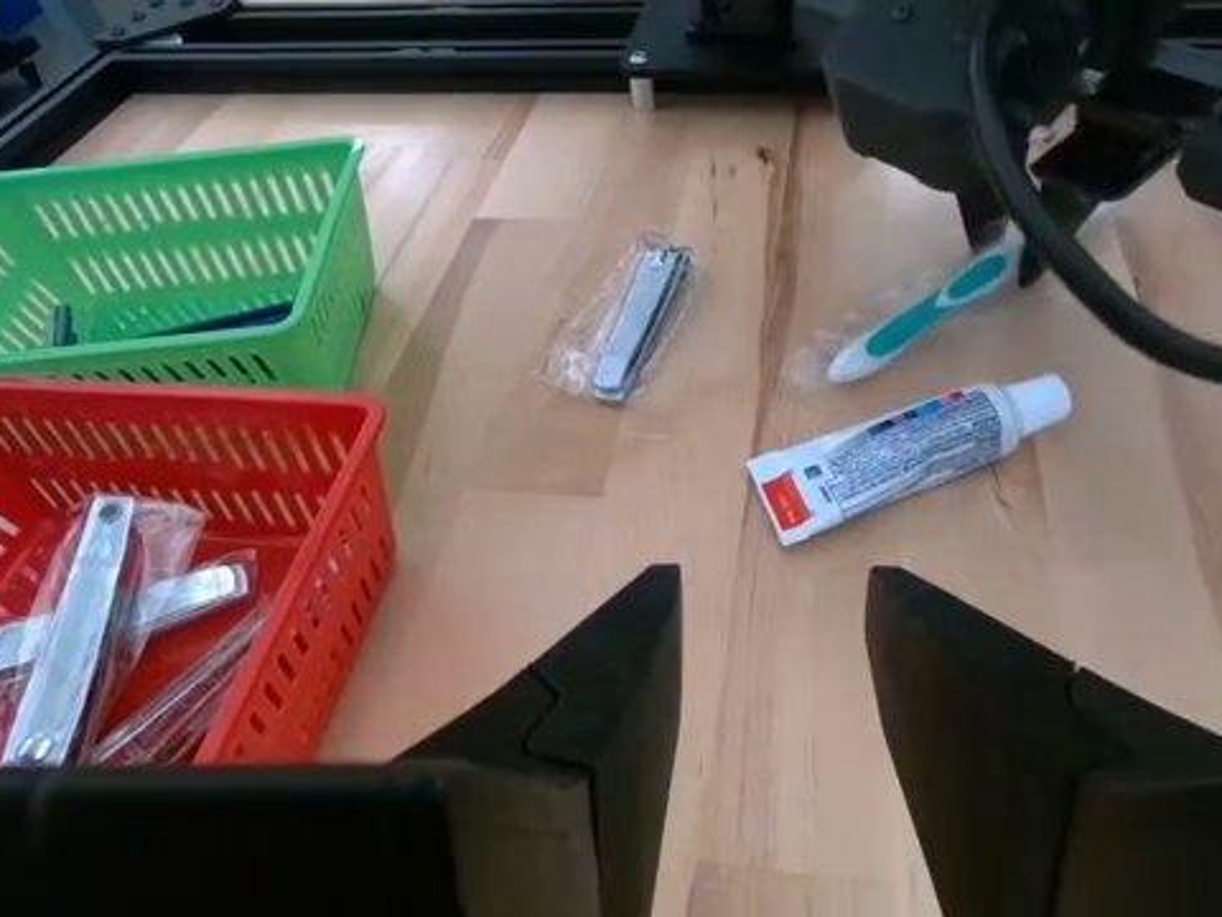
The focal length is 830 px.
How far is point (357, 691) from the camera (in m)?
0.227
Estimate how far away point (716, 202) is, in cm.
36.8
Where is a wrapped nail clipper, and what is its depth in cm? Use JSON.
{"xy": [630, 322], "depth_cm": 30.4}
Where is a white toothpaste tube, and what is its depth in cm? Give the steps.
Location: (905, 457)
Endpoints: (761, 506), (1063, 383)
Span in the image = √((1063 - 761)² + (506 - 383)²) = 326 px
Actual span ≈ 10.7 cm
Distance from the camera = focal length × actual span / span in the image = 830 × 10.7 / 326 = 27.2 cm
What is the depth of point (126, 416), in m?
0.233
